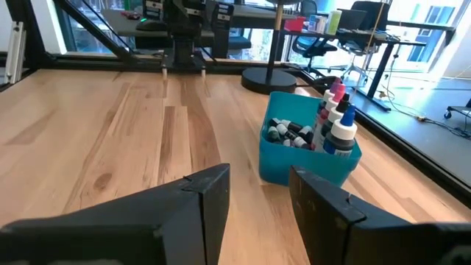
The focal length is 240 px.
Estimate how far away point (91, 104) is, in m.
0.464
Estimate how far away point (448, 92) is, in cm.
366.2
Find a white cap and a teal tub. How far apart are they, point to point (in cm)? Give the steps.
White cap: at (344, 132), depth ≈ 27.8 cm
Teal tub: at (291, 107), depth ≈ 44.9 cm
Difference across the image ≈ 5.4 cm
Depth difference = 44.9 - 27.8 = 17.1 cm
Distance = √(difference across the image² + depth difference²) = √(5.4² + 17.1²) = 17.9 cm
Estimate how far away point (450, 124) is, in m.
2.635
